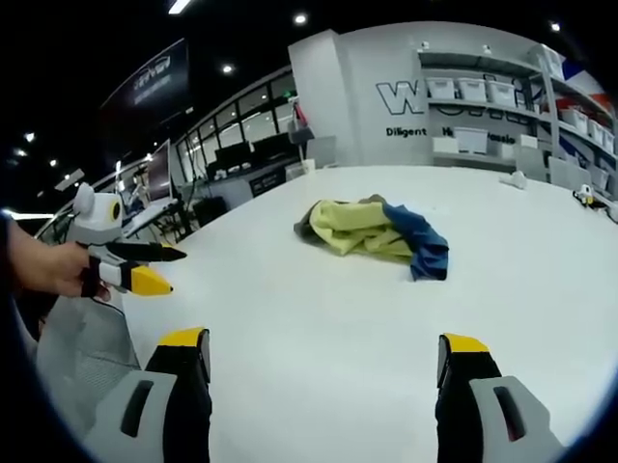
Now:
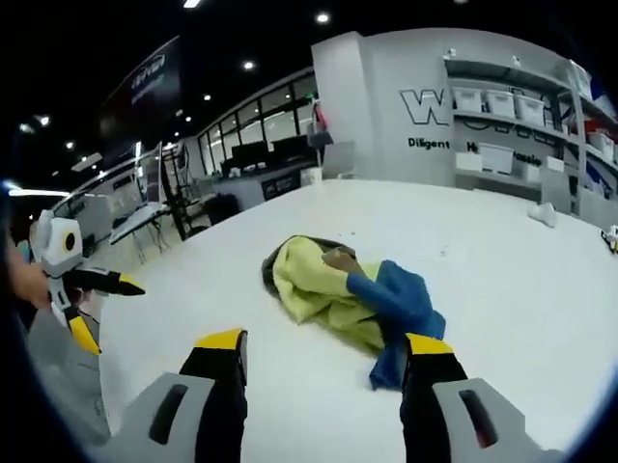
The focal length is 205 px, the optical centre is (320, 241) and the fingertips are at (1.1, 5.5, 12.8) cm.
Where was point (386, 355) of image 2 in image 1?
[416, 255]
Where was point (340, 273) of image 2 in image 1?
[376, 204]
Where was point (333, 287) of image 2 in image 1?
[370, 219]
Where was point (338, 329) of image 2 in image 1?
[375, 251]
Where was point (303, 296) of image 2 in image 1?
[341, 237]
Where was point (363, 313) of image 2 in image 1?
[392, 235]
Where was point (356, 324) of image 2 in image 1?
[388, 245]
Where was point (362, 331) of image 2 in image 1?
[393, 250]
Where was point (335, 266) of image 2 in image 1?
[370, 203]
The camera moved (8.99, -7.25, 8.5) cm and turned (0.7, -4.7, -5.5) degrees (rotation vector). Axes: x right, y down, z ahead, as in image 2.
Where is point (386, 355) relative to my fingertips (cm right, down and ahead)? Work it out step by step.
Same point in image 1: (416, 255)
Lens distortion: too large to triangulate
Depth ≈ 16.8 cm
Right of the camera ≈ 6.4 cm
Down from the camera ≈ 11.0 cm
From the fingertips = (right, down, depth) - fingertips = (6.4, 11.0, 16.8) - (1.1, 5.5, 12.8) = (5.3, 5.5, 4.0) cm
Between the fingers? no
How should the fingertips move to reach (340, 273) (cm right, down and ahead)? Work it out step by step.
Same point in image 1: (376, 204)
Lens distortion: small
Corrected for the turn = (376, 204) rotated by (-0.7, 4.7, 5.5) degrees = (398, 212)
Parallax in y = 212 - 273 = -61 px
Pixels from centre = 212 - 241 = -29 px
Depth = (focal length * move down - pixels from centre * move ahead) / parallax = (205 * (-7.25) - (-29) * 8.5) / (-61) = (-1486.25 - (-246.5)) / (-61) = -1239.75 / (-61) = 20.3 cm
Right of the camera = (x - centre x) * depth / focal length = (340 - 320) * 20.3 / 205 = 2.0 cm
Down from the camera = (y - centre y) * depth / focal length = (273 - 241) * 20.3 / 205 = 3.2 cm
From the fingertips = (right, down, depth) - fingertips = (2.0, 3.2, 20.3) - (1.1, 5.5, 12.8) = (0.9, -2.3, 7.5) cm
Between the fingers? no
